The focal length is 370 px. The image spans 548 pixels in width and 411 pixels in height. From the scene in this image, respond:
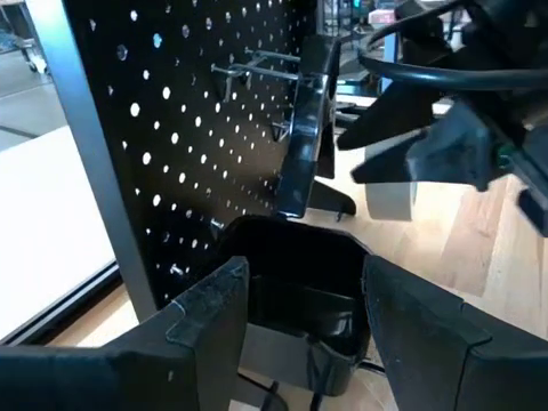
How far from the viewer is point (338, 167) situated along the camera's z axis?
55.9 cm

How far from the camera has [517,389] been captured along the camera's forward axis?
0.048m

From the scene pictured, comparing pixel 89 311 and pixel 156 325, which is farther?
pixel 89 311

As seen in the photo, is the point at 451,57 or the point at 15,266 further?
the point at 15,266

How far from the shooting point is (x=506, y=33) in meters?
0.187

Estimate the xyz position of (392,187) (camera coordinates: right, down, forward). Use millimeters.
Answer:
(99, -15, 310)

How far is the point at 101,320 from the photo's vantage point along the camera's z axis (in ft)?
1.121

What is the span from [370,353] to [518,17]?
0.237 metres

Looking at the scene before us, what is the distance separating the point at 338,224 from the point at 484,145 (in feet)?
0.848

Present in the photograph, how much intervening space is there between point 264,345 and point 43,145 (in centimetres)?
72.7

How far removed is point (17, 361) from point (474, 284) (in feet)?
1.226

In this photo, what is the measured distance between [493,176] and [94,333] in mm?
336

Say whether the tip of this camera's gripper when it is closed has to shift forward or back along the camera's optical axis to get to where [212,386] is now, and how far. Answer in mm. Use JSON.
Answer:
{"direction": "back", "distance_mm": 42}

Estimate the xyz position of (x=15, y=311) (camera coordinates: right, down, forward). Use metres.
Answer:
(-0.246, 0.101, 0.350)

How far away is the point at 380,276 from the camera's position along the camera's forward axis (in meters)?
0.091

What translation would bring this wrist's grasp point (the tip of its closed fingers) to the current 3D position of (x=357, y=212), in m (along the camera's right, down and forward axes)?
(0.092, -0.011, 0.345)

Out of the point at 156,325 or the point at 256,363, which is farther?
the point at 256,363

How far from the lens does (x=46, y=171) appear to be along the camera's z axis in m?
0.622

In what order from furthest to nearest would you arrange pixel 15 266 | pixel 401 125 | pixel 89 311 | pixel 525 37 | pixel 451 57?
pixel 15 266 → pixel 89 311 → pixel 401 125 → pixel 451 57 → pixel 525 37

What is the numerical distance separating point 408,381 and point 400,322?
0.041ft

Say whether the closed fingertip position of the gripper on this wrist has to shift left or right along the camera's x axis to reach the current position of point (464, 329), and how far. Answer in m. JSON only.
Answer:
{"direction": "right", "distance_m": 0.022}

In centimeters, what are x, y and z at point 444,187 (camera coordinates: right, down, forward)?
(22.4, -2.3, 48.3)

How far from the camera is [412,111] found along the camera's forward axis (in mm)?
248

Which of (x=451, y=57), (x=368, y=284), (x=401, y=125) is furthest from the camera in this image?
(x=401, y=125)

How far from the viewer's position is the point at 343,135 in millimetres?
248

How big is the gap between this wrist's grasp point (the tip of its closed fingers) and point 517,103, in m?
0.154

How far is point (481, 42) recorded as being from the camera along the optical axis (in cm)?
20.6
